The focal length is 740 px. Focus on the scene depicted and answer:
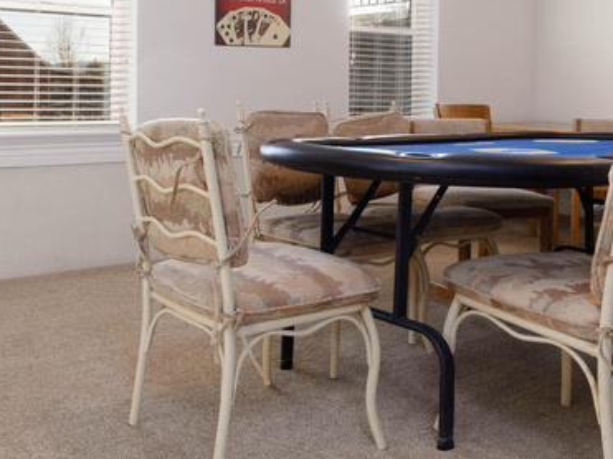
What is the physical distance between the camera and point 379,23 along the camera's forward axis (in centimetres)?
541

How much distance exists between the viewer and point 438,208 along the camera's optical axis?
3.10m

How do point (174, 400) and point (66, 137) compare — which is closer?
point (174, 400)

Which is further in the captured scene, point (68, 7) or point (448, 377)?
point (68, 7)

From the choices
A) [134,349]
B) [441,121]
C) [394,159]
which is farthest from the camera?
[441,121]

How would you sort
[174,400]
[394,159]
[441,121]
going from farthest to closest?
[441,121] > [174,400] > [394,159]

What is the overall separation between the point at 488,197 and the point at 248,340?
176cm

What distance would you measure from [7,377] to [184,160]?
121 centimetres

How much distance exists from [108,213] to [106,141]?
410 mm

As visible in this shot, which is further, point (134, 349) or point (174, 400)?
point (134, 349)

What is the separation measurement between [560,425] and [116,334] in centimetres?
156

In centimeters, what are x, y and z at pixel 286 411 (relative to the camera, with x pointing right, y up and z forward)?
(-9, -53, 238)

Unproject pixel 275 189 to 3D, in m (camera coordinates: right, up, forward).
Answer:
(-0.15, 0.18, 3.09)

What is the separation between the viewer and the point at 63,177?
383cm

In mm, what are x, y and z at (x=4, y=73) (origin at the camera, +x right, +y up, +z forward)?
(-1584, 805, 3569)

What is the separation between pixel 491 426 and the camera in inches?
95.4

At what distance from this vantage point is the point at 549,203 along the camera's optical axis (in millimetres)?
3720

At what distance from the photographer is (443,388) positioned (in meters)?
2.24

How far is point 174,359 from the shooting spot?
9.00ft

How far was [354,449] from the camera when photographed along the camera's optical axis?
2.18 metres

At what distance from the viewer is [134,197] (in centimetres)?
203

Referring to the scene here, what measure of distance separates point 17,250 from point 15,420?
1.72 metres

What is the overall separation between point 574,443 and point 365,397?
1.85ft
